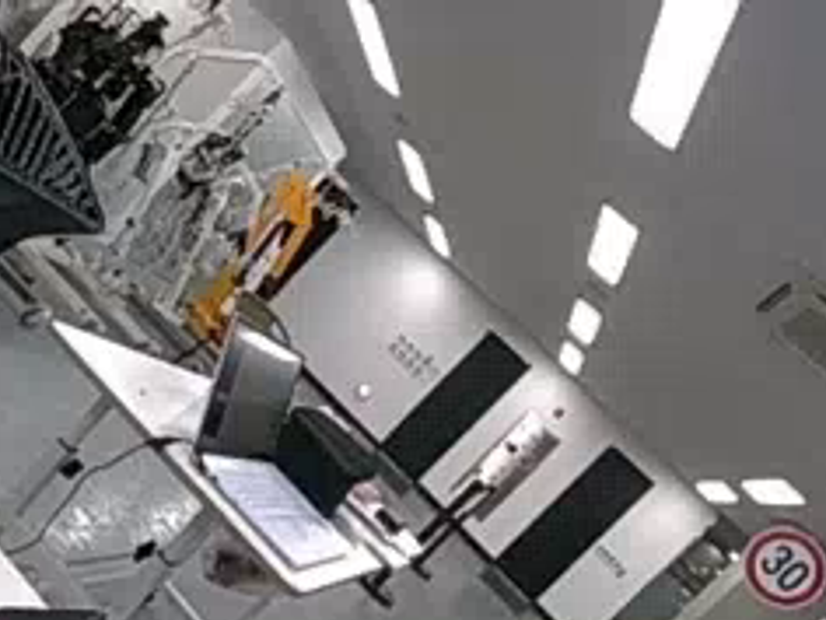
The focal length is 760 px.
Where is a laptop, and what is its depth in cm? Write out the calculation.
Location: (260, 369)
Opposite edges: (228, 332), (290, 566)
Apparent size = sqrt((290 - 228)^2 + (566 - 332)^2) = 242 px
Real size ≈ 38.4 cm
Distance = focal length * real size / apparent size = 760 * 38.4 / 242 = 120.6 cm
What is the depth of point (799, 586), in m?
4.36
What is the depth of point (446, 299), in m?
8.37
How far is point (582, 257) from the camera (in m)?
5.73
